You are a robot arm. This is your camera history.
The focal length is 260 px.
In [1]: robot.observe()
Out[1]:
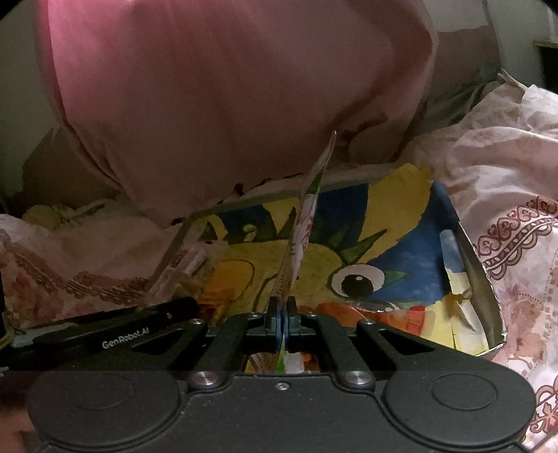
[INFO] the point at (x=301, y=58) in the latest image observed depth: 15.4 inches
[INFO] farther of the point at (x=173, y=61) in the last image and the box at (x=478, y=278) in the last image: The point at (x=173, y=61) in the last image
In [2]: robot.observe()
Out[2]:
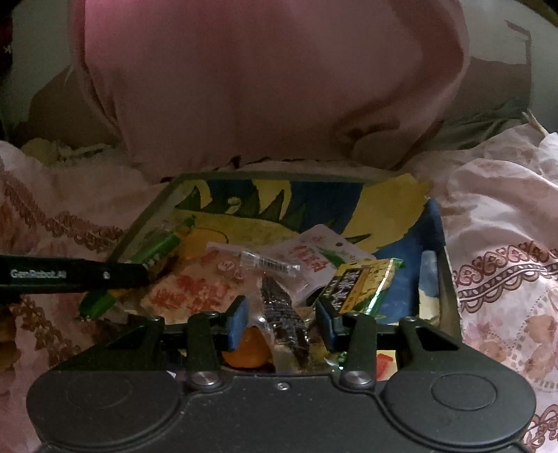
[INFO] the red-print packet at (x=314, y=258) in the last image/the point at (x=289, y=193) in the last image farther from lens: The point at (x=289, y=193) in the last image
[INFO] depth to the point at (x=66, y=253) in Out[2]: 12.2 inches
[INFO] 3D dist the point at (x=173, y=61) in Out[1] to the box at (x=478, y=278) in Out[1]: 25.2 inches
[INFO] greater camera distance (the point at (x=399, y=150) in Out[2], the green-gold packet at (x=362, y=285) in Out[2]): The point at (x=399, y=150) in Out[2]
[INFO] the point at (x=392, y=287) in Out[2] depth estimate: 9.3 inches
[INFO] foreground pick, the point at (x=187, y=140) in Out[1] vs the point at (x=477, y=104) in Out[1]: The point at (x=477, y=104) in Out[1]
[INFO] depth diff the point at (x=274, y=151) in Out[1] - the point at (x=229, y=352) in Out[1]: 19.0 inches
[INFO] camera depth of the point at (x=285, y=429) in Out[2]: 1.5 inches
